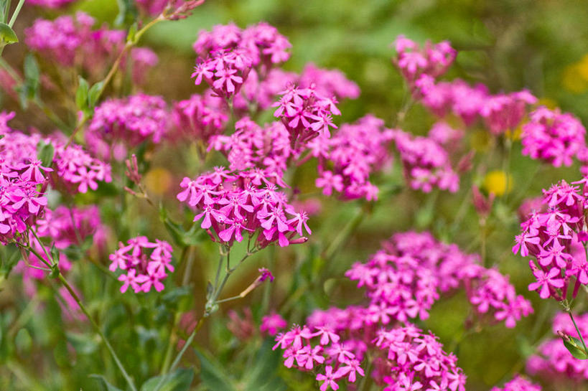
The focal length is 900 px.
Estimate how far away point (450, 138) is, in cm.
54.4
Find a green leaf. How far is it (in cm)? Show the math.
Location: (29, 82)
Endpoints: (25, 108), (33, 55)
Size in pixels = √((33 − 25)² + (108 − 55)²) = 54 px
Physical size ≈ 2.6 cm
Distance from the camera = focal length × physical size ÷ size in pixels = 900 × 2.6 ÷ 54 = 43.3 cm
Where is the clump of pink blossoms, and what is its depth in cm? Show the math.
Location: (431, 276)
Endpoints: (348, 270), (528, 300)
Size in pixels = √((528 − 348)² + (300 − 270)²) = 182 px
Physical size ≈ 8.5 cm
Distance from the camera = focal length × physical size ÷ size in pixels = 900 × 8.5 ÷ 182 = 42.0 cm
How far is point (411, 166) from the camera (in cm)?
48.3
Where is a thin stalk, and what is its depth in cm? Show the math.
Location: (89, 318)
Endpoints: (31, 229), (136, 390)
Size in pixels = √((136 − 31)² + (390 − 229)²) = 192 px
Physical size ≈ 7.6 cm
Distance from the camera = focal length × physical size ÷ size in pixels = 900 × 7.6 ÷ 192 = 35.6 cm
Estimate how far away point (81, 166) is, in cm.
40.5
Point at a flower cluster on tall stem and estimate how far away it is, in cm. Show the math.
Location: (243, 209)
Endpoints: (180, 186), (309, 232)
Size in pixels = √((309 − 180)² + (232 − 186)²) = 137 px
Physical size ≈ 5.3 cm
Distance from the camera = focal length × physical size ÷ size in pixels = 900 × 5.3 ÷ 137 = 34.8 cm
